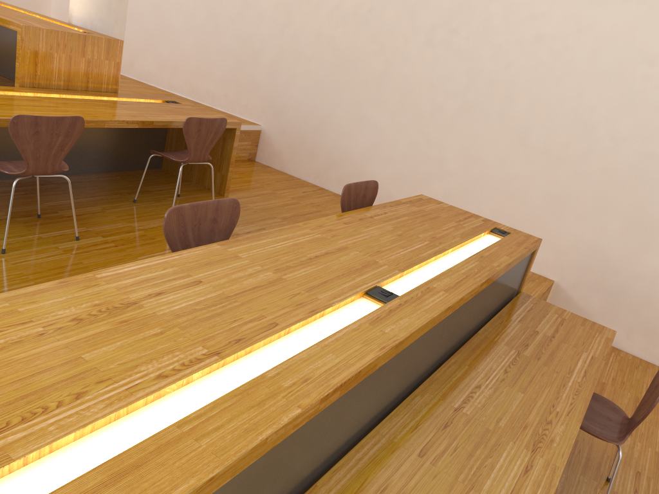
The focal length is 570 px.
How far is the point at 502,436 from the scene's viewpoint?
1869mm

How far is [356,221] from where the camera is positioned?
8.67ft

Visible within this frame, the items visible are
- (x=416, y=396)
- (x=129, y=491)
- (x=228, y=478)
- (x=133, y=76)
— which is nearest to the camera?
(x=129, y=491)

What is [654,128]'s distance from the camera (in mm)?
4010

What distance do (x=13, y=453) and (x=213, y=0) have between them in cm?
577

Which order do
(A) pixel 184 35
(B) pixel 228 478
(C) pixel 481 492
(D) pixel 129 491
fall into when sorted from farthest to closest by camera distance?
(A) pixel 184 35, (C) pixel 481 492, (B) pixel 228 478, (D) pixel 129 491

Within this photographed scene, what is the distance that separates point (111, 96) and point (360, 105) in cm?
217

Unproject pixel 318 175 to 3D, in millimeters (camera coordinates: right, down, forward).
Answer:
(-110, -694, 5573)

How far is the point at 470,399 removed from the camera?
2.03 meters

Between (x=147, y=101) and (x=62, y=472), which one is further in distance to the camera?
(x=147, y=101)

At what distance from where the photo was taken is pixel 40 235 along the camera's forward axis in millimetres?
3110

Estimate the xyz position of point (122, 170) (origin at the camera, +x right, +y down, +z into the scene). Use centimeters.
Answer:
(-164, -61, 452)

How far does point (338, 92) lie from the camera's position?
5296mm

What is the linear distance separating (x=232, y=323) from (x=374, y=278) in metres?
0.69

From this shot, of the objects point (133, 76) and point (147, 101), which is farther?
point (133, 76)

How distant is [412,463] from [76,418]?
967 millimetres

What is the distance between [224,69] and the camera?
19.6ft

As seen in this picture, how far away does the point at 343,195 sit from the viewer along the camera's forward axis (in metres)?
2.86

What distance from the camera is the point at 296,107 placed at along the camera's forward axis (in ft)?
18.3

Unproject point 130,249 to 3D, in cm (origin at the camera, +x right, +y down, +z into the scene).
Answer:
(-112, 2, 321)

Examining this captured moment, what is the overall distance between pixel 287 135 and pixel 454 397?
4107 mm

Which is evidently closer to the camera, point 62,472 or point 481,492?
point 62,472

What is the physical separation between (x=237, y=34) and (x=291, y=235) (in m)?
4.21
